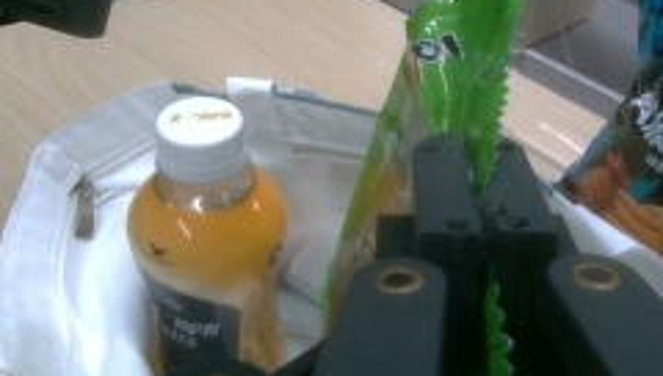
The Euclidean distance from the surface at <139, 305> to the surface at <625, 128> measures 27 cm.
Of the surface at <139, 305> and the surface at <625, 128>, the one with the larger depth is the surface at <625, 128>.
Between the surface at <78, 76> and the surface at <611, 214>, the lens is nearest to the surface at <611, 214>.
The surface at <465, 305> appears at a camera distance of 8 cm.
